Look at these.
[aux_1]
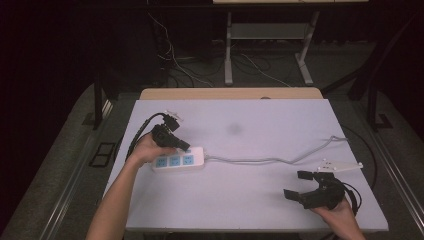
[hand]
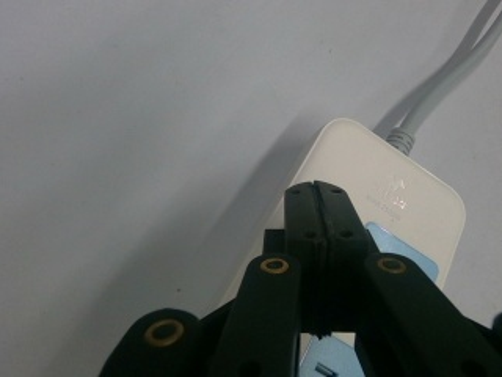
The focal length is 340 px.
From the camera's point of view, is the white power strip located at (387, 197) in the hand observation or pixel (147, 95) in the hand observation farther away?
pixel (147, 95) in the hand observation

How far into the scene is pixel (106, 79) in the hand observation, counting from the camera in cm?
14.8

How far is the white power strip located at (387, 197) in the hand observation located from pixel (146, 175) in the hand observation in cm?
9.7

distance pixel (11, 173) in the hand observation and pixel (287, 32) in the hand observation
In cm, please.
13.4

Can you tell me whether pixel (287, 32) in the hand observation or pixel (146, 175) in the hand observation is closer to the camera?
pixel (146, 175) in the hand observation

